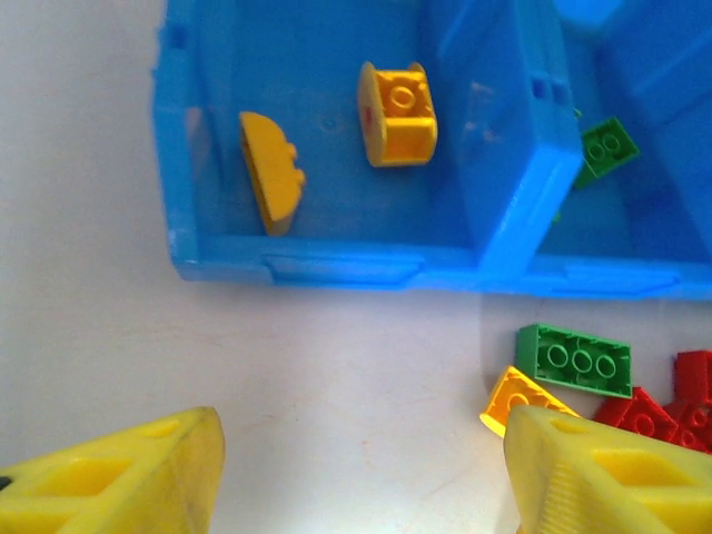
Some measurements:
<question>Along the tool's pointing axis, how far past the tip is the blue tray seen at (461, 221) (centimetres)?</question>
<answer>15.1 centimetres</answer>
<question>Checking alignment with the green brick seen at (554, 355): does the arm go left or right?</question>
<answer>right</answer>
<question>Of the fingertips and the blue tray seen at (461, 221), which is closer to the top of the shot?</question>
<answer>the blue tray seen at (461, 221)</answer>
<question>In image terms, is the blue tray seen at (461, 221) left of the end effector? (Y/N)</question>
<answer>N</answer>
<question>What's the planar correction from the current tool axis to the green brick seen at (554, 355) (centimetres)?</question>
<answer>11.4 centimetres to the right; 8.6 centimetres down</answer>
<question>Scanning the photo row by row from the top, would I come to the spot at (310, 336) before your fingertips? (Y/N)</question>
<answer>Y</answer>
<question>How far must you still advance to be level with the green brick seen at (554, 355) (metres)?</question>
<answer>0.140 metres</answer>
